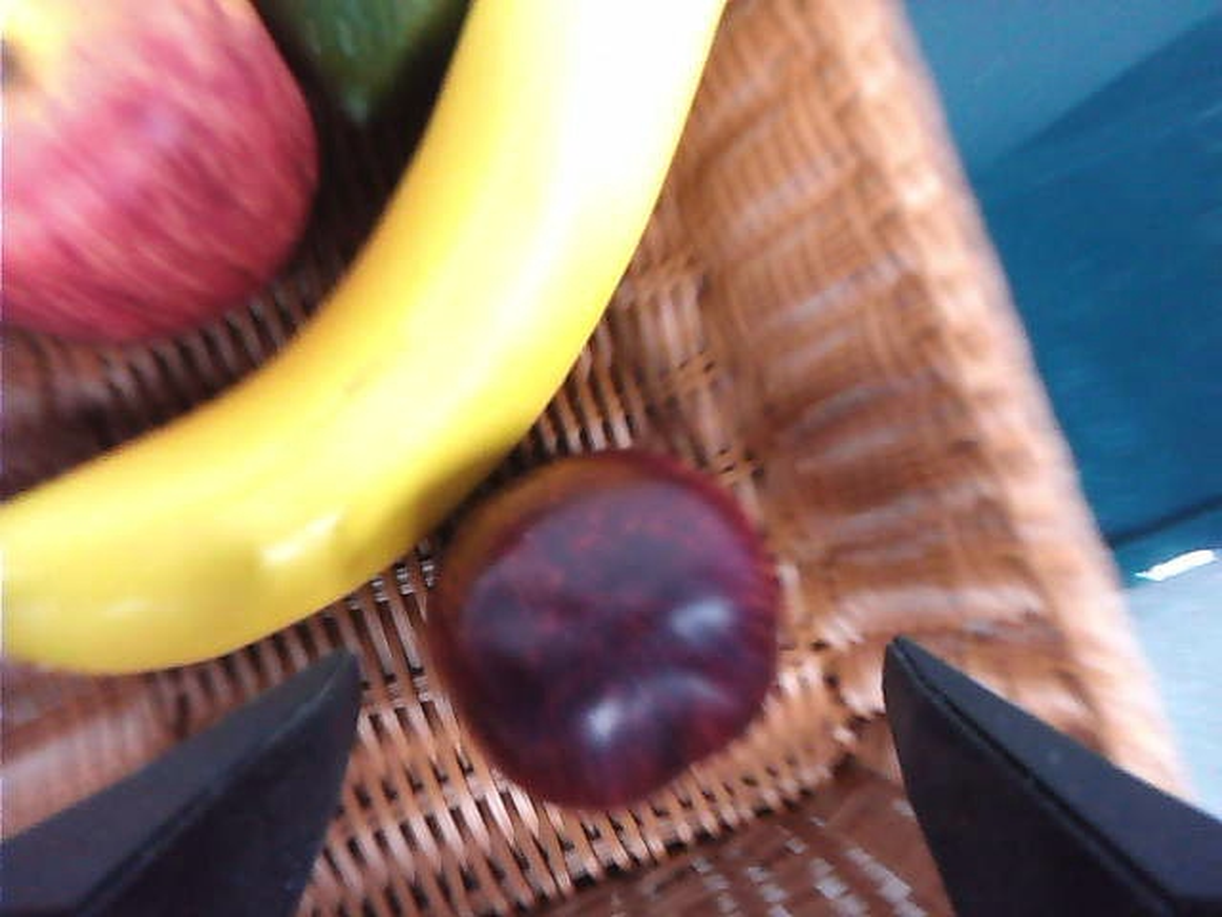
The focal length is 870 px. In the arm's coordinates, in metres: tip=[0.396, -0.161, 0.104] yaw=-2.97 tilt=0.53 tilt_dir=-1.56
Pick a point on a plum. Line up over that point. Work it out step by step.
Plum: at (611, 627)
Where the gripper would land: (631, 667)
Offset right in the picture ≈ -0.002 m
Offset up in the picture ≈ 0.005 m
Picture right, in the arm's axes = (cos(yaw), sin(yaw)) = (cos(-2.97), sin(-2.97)) = (-0.985, -0.171)
Picture up, in the arm's axes = (-sin(yaw), cos(yaw)) = (0.171, -0.985)
Move = offset right × picture right + offset up × picture up = -0.002 × (-0.985, -0.171) + 0.005 × (0.171, -0.985) = (0.003, -0.005) m
New position = tip + move = (0.396, -0.161) + (0.003, -0.005) = (0.399, -0.166) m
Length of the move = √(0.003² + (-0.005)²) = 0.006 m
Lined up already (within 0.02 m)? 0.006 < 0.02, so yes
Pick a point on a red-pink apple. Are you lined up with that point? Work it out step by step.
Red-pink apple: at (144, 172)
Where the gripper would land: (631, 667)
Offset right in the picture ≈ -0.070 m
Offset up in the picture ≈ 0.071 m
Picture right, in the arm's axes = (cos(yaw), sin(yaw)) = (cos(-2.97), sin(-2.97)) = (-0.985, -0.171)
Picture up, in the arm's axes = (-sin(yaw), cos(yaw)) = (0.171, -0.985)
Move = offset right × picture right + offset up × picture up = -0.070 × (-0.985, -0.171) + 0.071 × (0.171, -0.985) = (0.081, -0.058) m
New position = tip + move = (0.396, -0.161) + (0.081, -0.058) = (0.477, -0.219) m
Length of the move = √(0.081² + (-0.058)²) = 0.100 m
Lined up (within 0.02 m)? 0.100 ≥ 0.02, so no
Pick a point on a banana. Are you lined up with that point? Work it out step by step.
Banana: at (411, 365)
Where the gripper would land: (631, 667)
Offset right in the picture ≈ -0.034 m
Offset up in the picture ≈ 0.049 m
Picture right, in the arm's axes = (cos(yaw), sin(yaw)) = (cos(-2.97), sin(-2.97)) = (-0.985, -0.171)
Picture up, in the arm's axes = (-sin(yaw), cos(yaw)) = (0.171, -0.985)
Move = offset right × picture right + offset up × picture up = -0.034 × (-0.985, -0.171) + 0.049 × (0.171, -0.985) = (0.042, -0.042) m
New position = tip + move = (0.396, -0.161) + (0.042, -0.042) = (0.438, -0.203) m
Length of the move = √(0.042² + (-0.042)²) = 0.059 m
Lined up (within 0.02 m)? 0.059 ≥ 0.02, so no
